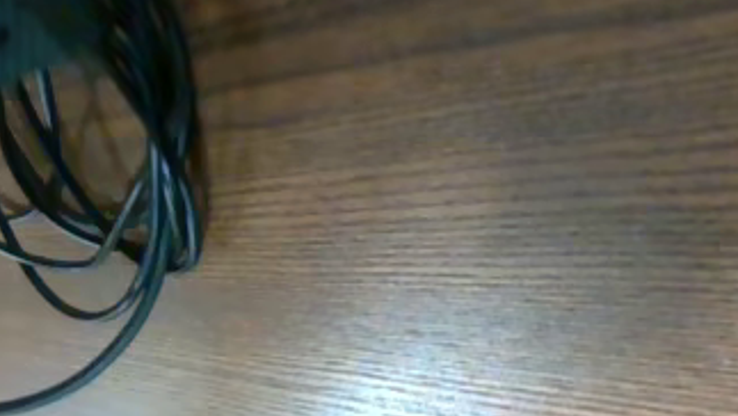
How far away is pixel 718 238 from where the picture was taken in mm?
113

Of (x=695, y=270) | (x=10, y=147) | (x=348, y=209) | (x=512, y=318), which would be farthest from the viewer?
(x=10, y=147)

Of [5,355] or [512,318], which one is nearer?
[512,318]

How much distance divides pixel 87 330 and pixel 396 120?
0.17m

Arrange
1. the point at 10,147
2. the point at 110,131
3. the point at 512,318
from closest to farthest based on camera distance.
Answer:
the point at 512,318, the point at 110,131, the point at 10,147

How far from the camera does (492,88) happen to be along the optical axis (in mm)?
131

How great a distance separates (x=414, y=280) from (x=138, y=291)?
99 millimetres

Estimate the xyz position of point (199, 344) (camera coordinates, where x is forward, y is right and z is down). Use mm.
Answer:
(217, -50, 40)

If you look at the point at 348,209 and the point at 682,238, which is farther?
the point at 348,209

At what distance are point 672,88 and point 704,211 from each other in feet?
0.06

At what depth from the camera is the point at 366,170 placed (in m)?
0.15

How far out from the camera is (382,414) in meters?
0.17

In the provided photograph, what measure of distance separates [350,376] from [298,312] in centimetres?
2.1

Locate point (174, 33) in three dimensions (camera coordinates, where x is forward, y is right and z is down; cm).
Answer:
(18.1, -4.7, -4.2)

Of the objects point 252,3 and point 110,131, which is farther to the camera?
point 110,131

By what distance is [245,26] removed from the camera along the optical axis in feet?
0.55

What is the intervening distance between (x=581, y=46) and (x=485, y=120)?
0.02 m

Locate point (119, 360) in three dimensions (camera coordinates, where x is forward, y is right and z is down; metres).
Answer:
(0.254, -0.087, 0.053)

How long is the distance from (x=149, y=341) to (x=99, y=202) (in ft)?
0.16

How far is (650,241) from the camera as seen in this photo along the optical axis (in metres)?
0.12

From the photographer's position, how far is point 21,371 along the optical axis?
0.32m

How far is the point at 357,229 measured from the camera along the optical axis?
16.2 centimetres

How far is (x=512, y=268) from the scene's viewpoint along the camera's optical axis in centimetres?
13.8
